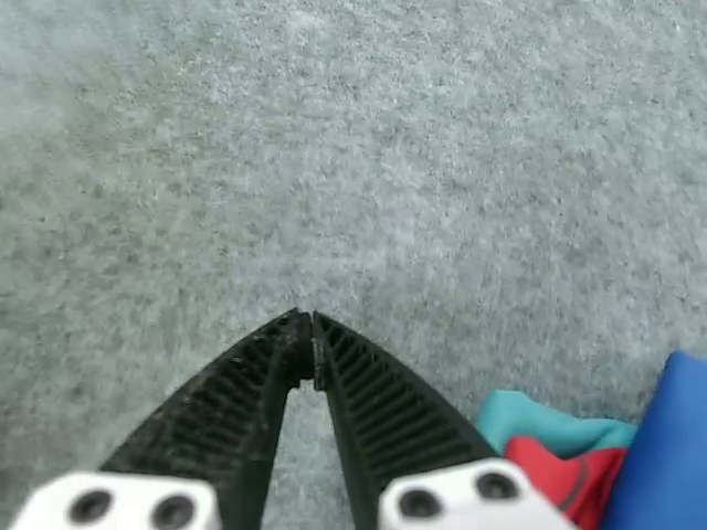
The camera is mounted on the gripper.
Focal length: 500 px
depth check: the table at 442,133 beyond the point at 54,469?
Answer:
Yes.
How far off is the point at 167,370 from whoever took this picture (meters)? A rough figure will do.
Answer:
The camera is 0.16 meters from the point at 167,370.
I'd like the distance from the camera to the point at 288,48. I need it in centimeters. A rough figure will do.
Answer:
Close to 19 centimeters.
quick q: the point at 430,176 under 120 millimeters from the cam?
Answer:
No.
